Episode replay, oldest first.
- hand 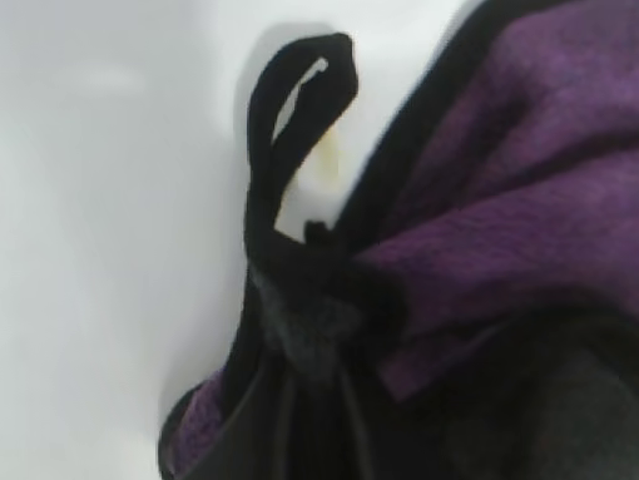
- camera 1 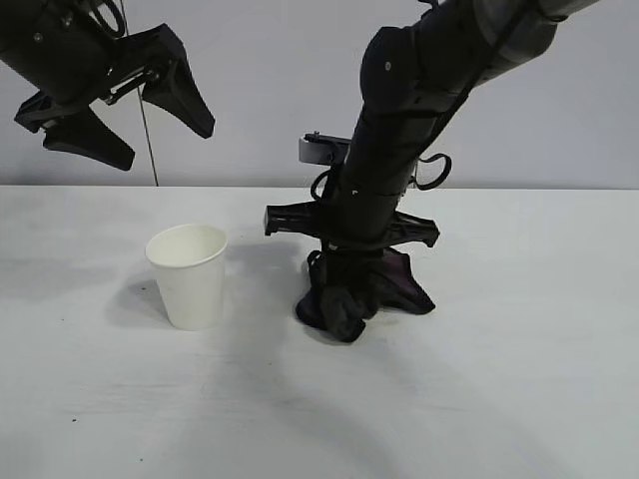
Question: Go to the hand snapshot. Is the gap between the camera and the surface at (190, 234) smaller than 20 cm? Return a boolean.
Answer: true

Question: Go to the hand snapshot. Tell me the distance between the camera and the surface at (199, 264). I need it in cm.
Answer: That's 13.5 cm.

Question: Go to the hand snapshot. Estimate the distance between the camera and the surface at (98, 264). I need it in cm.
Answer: I'd estimate 13.9 cm.

